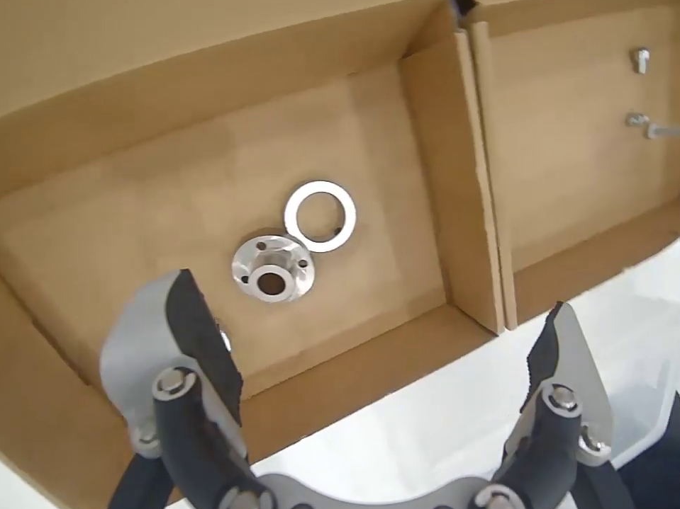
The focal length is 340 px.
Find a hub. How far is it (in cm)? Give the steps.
Position in the image: (274, 267)
Endpoints: (232, 273), (313, 265)
Size in pixels = √((313 − 232)² + (273 − 265)²) = 81 px
True size ≈ 5.5 cm
Distance = focal length × true size / size in pixels = 340 × 5.5 / 81 = 23.1 cm
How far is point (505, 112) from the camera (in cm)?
27.0
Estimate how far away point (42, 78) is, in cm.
13.0
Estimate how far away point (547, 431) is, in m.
0.077
